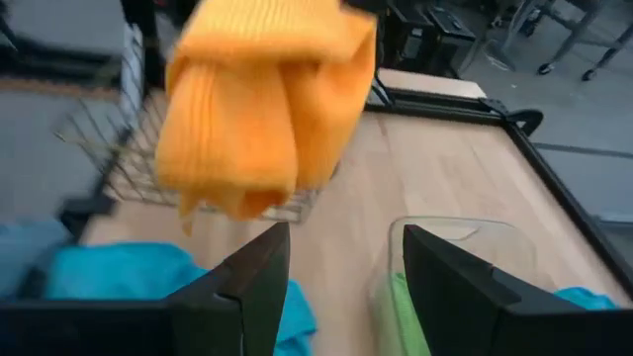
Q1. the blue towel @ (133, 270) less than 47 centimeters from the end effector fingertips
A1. Yes

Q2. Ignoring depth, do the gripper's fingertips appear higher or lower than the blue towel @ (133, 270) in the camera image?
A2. Higher

